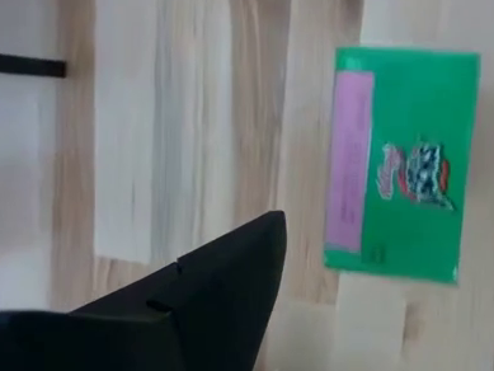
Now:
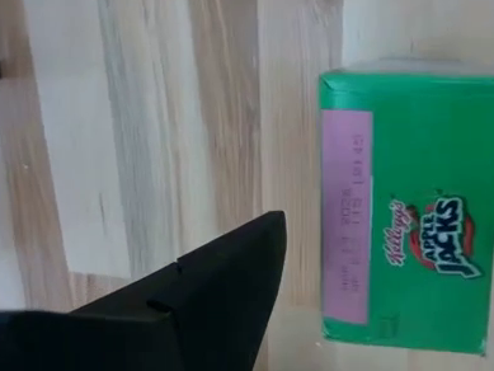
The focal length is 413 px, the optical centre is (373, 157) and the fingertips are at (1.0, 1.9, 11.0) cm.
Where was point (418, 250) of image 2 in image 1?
[404, 185]
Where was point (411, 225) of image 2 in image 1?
[399, 164]
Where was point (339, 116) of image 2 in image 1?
[348, 76]
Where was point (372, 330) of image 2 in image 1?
[364, 258]
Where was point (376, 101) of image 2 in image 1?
[377, 67]
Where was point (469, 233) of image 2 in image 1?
[444, 171]
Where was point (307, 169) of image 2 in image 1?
[319, 171]
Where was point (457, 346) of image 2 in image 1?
[434, 274]
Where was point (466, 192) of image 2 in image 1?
[443, 140]
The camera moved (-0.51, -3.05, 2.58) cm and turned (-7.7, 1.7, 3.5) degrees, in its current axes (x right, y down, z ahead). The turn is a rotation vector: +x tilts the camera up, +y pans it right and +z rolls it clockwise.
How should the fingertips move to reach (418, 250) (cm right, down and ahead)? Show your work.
In image 1: (404, 185)
Lens distortion: small
With the camera's turn undone = (404, 185) rotated by (7.7, -1.7, -3.5) degrees = (392, 128)
Disparity in y = 128 - 250 = -122 px
Pixels from centre = 128 - 157 = -29 px
Depth = (focal length * move down - pixels from centre * move ahead) / disparity = (413 * (-3.05) - (-29) * 2.58) / (-122) = (-1259.65 - (-74.82)) / (-122) = -1184.83 / (-122) = 9.7 cm
Right of the camera = (x - centre x) * depth / focal length = (418 - 373) * 9.7 / 413 = 1.1 cm
Down from the camera = (y - centre y) * depth / focal length = (250 - 157) * 9.7 / 413 = 2.2 cm
Offset = (right, down, depth) - fingertips = (1.1, 2.2, 9.7) - (1.0, 1.9, 11.0) = (0.1, 0.3, -1.3) cm
Would the fingertips close on that exact spot? yes
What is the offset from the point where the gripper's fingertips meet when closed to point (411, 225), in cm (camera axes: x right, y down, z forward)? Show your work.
In image 1: (399, 164)
Lens distortion: small
With the camera's turn undone = (399, 164) rotated by (7.7, -1.7, -3.5) degrees = (386, 107)
Disparity in y = 107 - 225 = -118 px
Pixels from centre = 107 - 157 = -50 px
Depth = (focal length * move down - pixels from centre * move ahead) / disparity = (413 * (-3.05) - (-50) * 2.58) / (-118) = (-1259.65 - (-129)) / (-118) = -1130.65 / (-118) = 9.6 cm
Right of the camera = (x - centre x) * depth / focal length = (411 - 373) * 9.6 / 413 = 0.9 cm
Down from the camera = (y - centre y) * depth / focal length = (225 - 157) * 9.6 / 413 = 1.6 cm
Offset = (right, down, depth) - fingertips = (0.9, 1.6, 9.6) - (1.0, 1.9, 11.0) = (-0.1, -0.3, -1.4) cm
Would the fingertips close on that exact spot? yes
